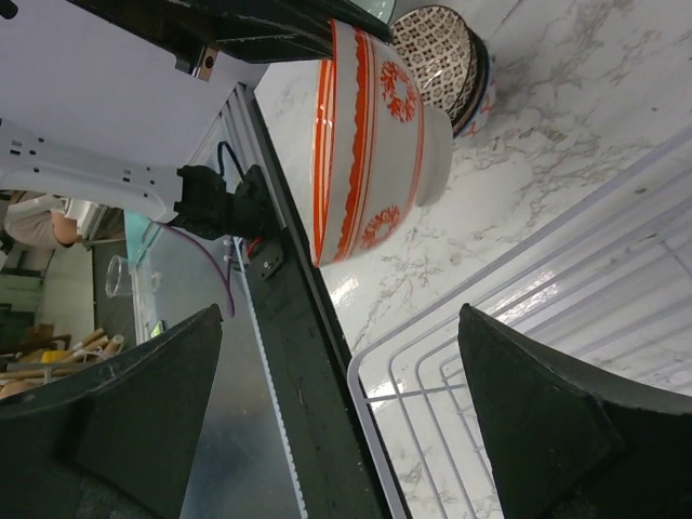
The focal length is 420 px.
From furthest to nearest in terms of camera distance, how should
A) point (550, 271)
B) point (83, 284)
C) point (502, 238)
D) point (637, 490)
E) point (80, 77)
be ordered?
point (83, 284), point (80, 77), point (502, 238), point (550, 271), point (637, 490)

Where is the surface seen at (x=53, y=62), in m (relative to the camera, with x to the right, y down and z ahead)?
(-0.464, -0.317, 0.668)

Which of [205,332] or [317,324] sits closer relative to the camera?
[205,332]

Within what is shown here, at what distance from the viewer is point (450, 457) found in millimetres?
353

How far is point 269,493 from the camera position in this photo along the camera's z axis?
0.552 meters

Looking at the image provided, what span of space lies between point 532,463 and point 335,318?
1.404 ft

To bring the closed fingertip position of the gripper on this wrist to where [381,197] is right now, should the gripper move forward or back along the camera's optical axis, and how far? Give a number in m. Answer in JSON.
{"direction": "forward", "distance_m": 0.021}

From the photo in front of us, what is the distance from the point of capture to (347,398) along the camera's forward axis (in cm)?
48.5

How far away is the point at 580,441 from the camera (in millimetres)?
74

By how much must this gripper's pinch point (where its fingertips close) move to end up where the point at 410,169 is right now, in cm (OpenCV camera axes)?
(2.9, -5.8, 2.4)

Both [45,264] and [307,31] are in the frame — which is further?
[45,264]

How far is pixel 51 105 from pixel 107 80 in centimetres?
10.7

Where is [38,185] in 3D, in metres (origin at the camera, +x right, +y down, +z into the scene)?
(-0.328, -0.081, 0.449)

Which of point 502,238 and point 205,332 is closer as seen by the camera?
point 205,332

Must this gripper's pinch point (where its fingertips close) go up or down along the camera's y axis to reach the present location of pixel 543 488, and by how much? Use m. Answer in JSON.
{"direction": "down", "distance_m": 0.027}

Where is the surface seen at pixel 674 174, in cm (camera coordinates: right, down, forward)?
(22.6, -5.9, 28.7)

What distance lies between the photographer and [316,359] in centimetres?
52.2

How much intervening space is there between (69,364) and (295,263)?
12.518ft

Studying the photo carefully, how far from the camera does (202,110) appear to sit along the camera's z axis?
32.52 inches

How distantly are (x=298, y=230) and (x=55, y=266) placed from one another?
5.423 metres

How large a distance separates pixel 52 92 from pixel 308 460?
71.6 centimetres

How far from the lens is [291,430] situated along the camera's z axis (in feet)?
1.761

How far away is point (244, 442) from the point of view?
611 mm

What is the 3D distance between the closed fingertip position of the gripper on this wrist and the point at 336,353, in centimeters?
37.0

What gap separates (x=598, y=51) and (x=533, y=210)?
134 mm

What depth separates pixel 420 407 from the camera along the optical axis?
40.8 centimetres

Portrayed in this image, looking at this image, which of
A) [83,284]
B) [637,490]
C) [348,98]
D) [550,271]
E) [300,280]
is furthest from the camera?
[83,284]
